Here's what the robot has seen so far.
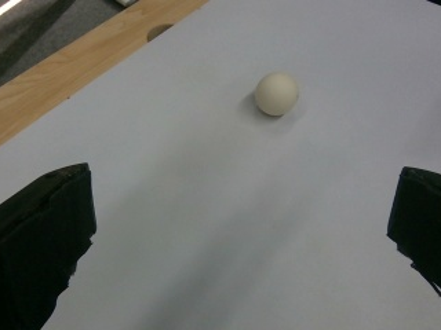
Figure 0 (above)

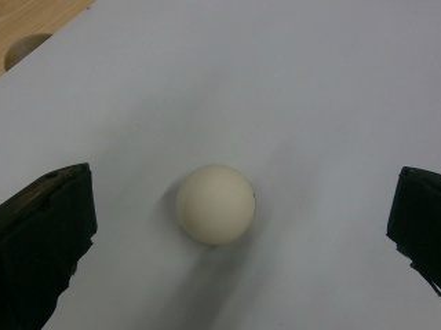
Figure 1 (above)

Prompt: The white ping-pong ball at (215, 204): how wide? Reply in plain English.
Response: About 3.9 cm.

